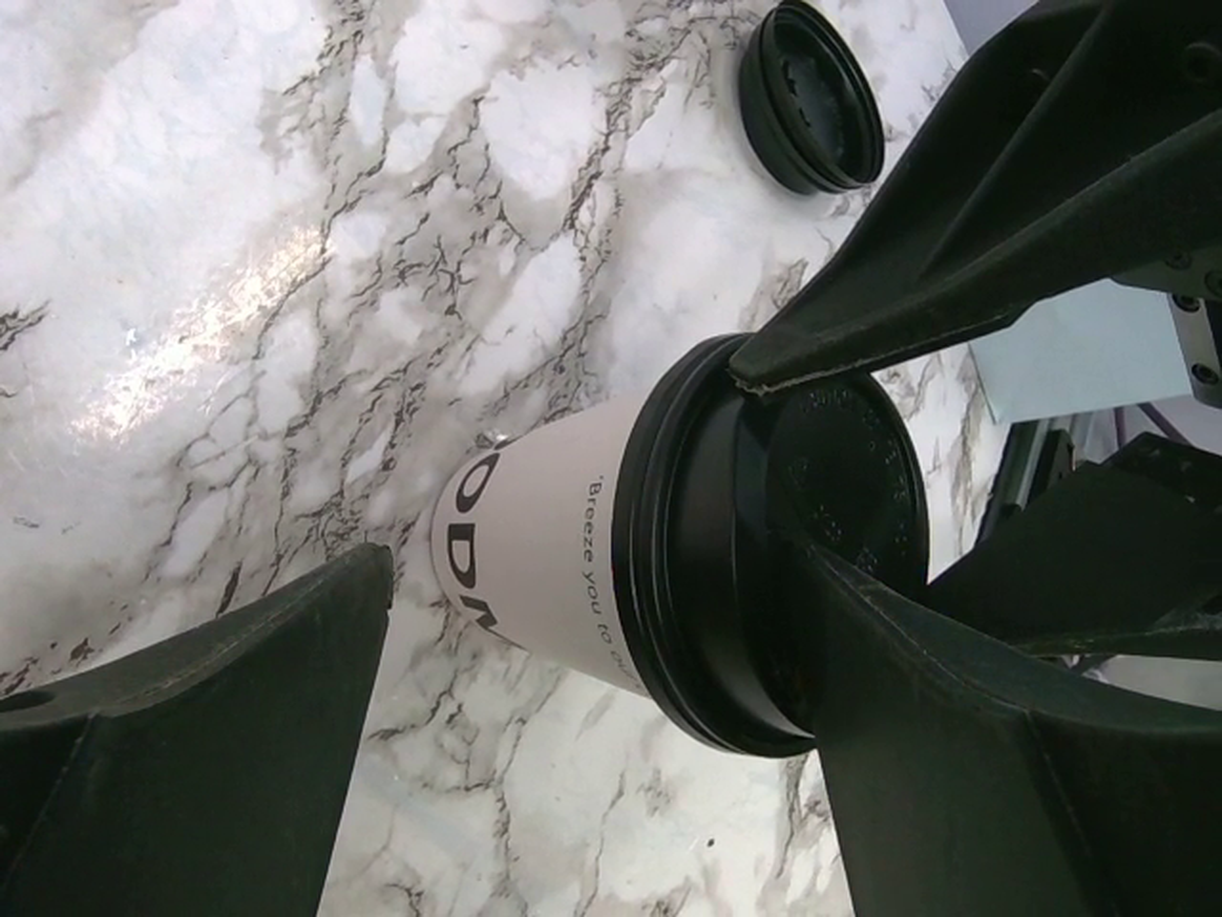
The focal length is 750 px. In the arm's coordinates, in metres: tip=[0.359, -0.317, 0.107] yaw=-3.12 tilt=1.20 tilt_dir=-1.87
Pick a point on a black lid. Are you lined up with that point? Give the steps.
Black lid: at (812, 123)
Spot straight below the gripper: (584, 561)
Error right in the image ~ 0.190 m
Error up in the image ~ 0.230 m
Image right, in the arm's axes = (cos(yaw), sin(yaw)) = (cos(-3.12), sin(-3.12)) = (-1.000, -0.022)
Image up, in the arm's axes = (-sin(yaw), cos(yaw)) = (0.022, -1.000)
Move = error right * image right + error up * image up = 0.190 * (-1.000, -0.022) + 0.230 * (0.022, -1.000) = (-0.185, -0.234) m
Target = tip + move = (0.359, -0.317) + (-0.185, -0.234) = (0.174, -0.551) m
Length of the move = sqrt((-0.185)**2 + (-0.234)**2) = 0.298 m
Lined up (within 0.02 m)? 0.298 >= 0.02, so no
